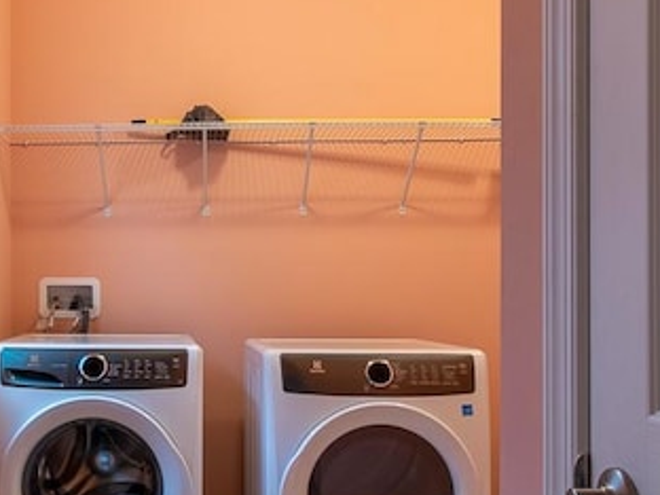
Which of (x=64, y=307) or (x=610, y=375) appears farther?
(x=64, y=307)

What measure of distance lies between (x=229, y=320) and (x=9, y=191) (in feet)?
3.24

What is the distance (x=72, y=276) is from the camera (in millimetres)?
2217

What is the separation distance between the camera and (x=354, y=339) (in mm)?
2295

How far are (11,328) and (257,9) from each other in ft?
5.18

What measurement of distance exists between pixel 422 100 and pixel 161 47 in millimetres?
1046

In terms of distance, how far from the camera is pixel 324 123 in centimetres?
237

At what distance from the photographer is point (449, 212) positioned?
2.51 metres

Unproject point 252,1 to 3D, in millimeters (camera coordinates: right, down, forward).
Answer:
(-328, -952, 2469)

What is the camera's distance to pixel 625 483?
689mm

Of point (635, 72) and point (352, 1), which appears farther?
point (352, 1)

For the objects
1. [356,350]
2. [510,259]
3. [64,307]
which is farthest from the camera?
[64,307]

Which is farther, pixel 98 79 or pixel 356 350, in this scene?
pixel 98 79

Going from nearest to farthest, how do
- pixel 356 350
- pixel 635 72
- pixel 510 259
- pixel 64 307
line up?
pixel 635 72 → pixel 510 259 → pixel 356 350 → pixel 64 307

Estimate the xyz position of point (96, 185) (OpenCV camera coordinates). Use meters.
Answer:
(-0.92, -0.24, 2.27)

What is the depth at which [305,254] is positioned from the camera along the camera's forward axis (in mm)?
2408

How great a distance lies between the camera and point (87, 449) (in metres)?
1.66

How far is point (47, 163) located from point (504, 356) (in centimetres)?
192

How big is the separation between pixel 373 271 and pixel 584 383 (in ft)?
5.45

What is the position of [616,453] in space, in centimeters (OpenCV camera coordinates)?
(32, 24, 72)

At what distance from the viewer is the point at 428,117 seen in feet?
8.34

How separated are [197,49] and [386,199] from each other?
948 millimetres

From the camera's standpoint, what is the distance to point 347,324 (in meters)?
2.40
